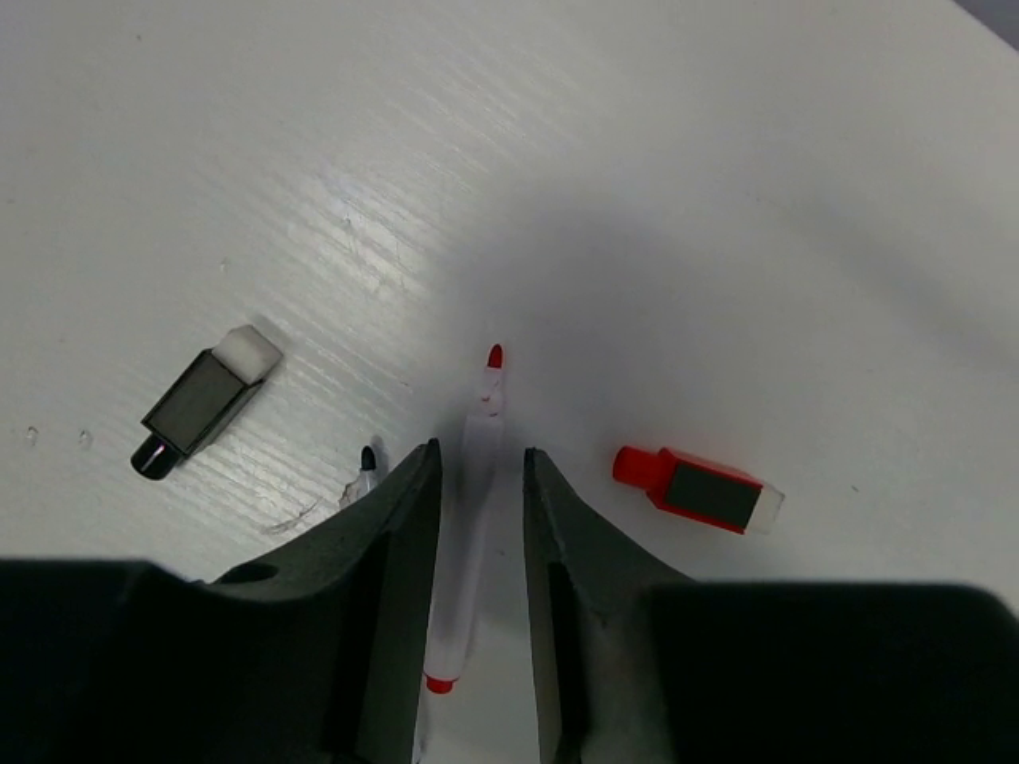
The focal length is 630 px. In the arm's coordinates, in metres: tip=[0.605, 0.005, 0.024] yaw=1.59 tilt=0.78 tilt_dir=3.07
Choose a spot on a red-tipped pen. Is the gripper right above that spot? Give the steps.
Red-tipped pen: at (478, 422)
Going straight down, the gripper lands at: (481, 456)
Offset right in the image ~ -0.001 m
Offset up in the image ~ 0.009 m
Image right, in the arm's axes = (cos(yaw), sin(yaw)) = (cos(1.59), sin(1.59)) = (-0.019, 1.000)
Image up, in the arm's axes = (-sin(yaw), cos(yaw)) = (-1.000, -0.019)
Move = offset right * image right + offset up * image up = -0.001 * (-0.019, 1.000) + 0.009 * (-1.000, -0.019) = (-0.009, -0.001) m
Target = tip + move = (0.605, 0.005) + (-0.009, -0.001) = (0.596, 0.004) m
Distance to move = sqrt((-0.009)**2 + (-0.001)**2) = 0.009 m
Lined up (within 0.02 m)? 0.009 < 0.02, so yes
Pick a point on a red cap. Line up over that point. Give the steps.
Red cap: at (701, 489)
Going straight down, the gripper lands at: (481, 456)
Offset right in the image ~ 0.052 m
Offset up in the image ~ -0.006 m
Image right, in the arm's axes = (cos(yaw), sin(yaw)) = (cos(1.59), sin(1.59)) = (-0.019, 1.000)
Image up, in the arm's axes = (-sin(yaw), cos(yaw)) = (-1.000, -0.019)
Move = offset right * image right + offset up * image up = 0.052 * (-0.019, 1.000) + (-0.006) * (-1.000, -0.019) = (0.005, 0.052) m
Target = tip + move = (0.605, 0.005) + (0.005, 0.052) = (0.610, 0.057) m
Distance to move = sqrt(0.005**2 + 0.052**2) = 0.052 m
Lined up to begin with (within 0.02 m)? 0.052 >= 0.02, so no
